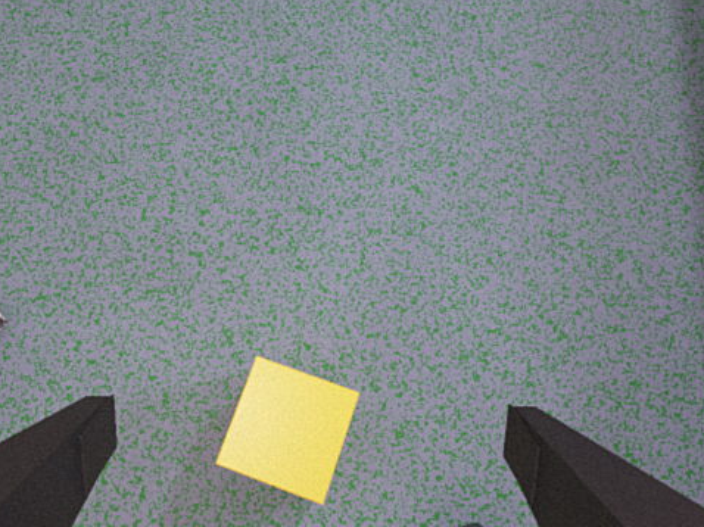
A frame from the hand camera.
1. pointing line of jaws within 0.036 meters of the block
no
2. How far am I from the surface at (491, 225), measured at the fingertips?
about 0.262 meters
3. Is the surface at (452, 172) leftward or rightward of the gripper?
right
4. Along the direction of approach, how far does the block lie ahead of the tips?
about 0.132 meters
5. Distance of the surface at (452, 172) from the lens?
about 0.367 meters
